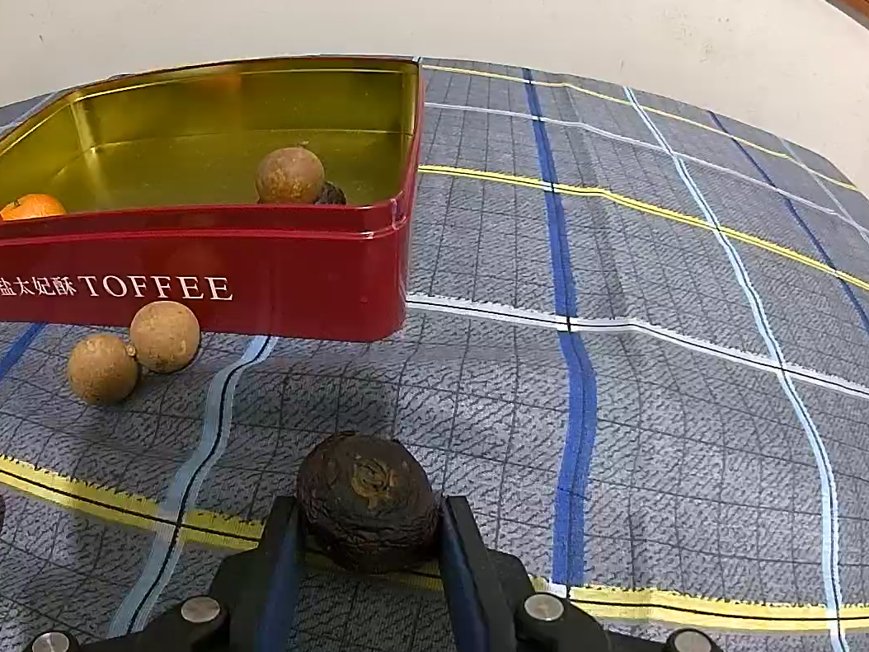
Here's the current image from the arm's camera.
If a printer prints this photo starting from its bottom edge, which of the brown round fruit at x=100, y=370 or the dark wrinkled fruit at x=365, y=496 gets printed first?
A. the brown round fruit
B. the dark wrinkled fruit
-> B. the dark wrinkled fruit
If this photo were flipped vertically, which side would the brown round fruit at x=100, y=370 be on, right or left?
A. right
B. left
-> B. left
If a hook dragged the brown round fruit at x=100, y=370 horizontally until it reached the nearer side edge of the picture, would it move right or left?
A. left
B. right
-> A. left
